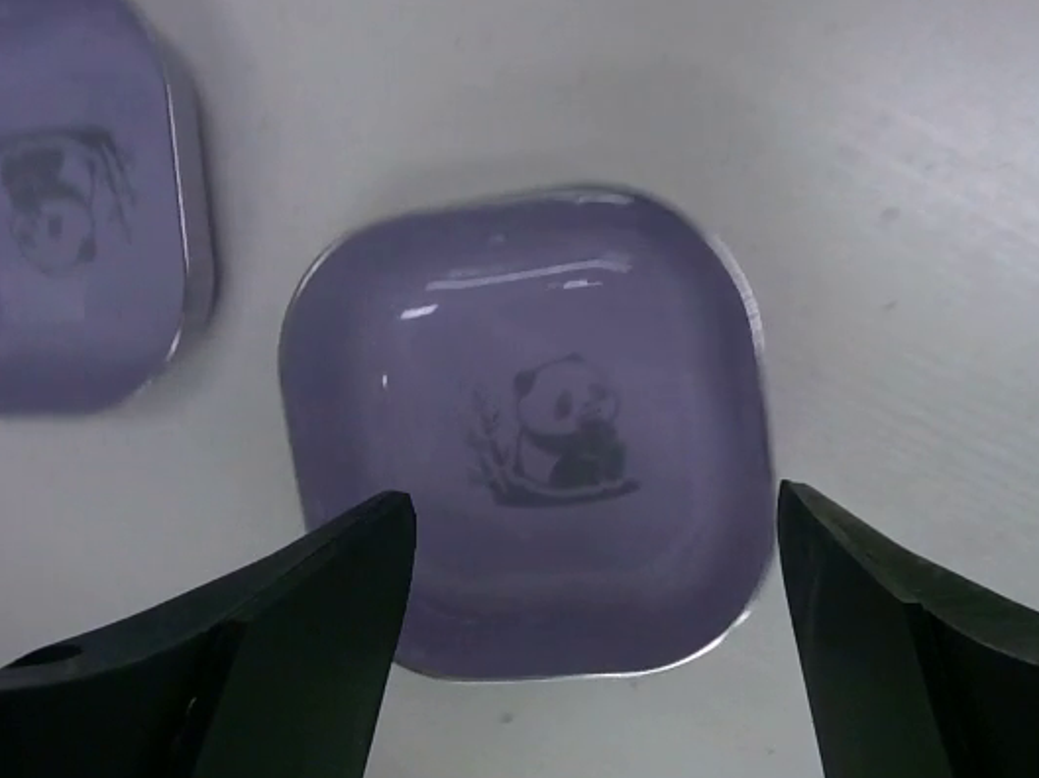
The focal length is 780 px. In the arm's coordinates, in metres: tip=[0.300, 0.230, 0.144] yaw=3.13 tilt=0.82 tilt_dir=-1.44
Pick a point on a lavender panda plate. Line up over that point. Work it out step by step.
Lavender panda plate: pixel (533, 364)
Where the gripper would land: (657, 441)
Offset right in the picture: about -0.040 m
Offset up in the picture: about 0.026 m
Picture right, in the arm's axes = (cos(yaw), sin(yaw)) = (cos(3.13), sin(3.13)) = (-1.000, 0.012)
Picture up, in the arm's axes = (-sin(yaw), cos(yaw)) = (-0.012, -1.000)
Move = offset right * picture right + offset up * picture up = -0.040 * (-1.000, 0.012) + 0.026 * (-0.012, -1.000) = (0.040, -0.026) m
New position = tip + move = (0.300, 0.230) + (0.040, -0.026) = (0.340, 0.204) m
Distance to move = sqrt(0.040^2 + (-0.026)^2) = 0.048 m
Lined up before moving (within 0.02 m)? 0.048 >= 0.02, so no
